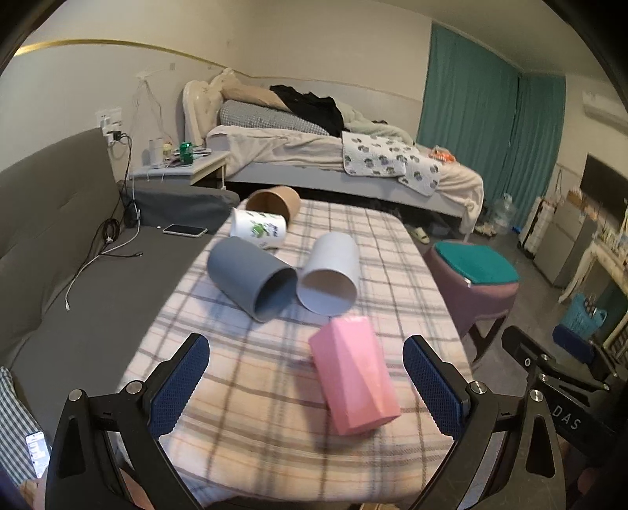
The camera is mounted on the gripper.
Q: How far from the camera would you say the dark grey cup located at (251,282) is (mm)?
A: 244
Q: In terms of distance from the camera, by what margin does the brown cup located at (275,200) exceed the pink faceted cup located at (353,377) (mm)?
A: 240
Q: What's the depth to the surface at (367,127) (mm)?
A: 1608
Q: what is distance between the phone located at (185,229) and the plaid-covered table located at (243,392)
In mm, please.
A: 763
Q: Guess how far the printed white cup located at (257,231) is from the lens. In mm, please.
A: 359
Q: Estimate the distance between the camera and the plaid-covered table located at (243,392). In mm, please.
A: 202
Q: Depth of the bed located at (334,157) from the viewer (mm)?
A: 1387
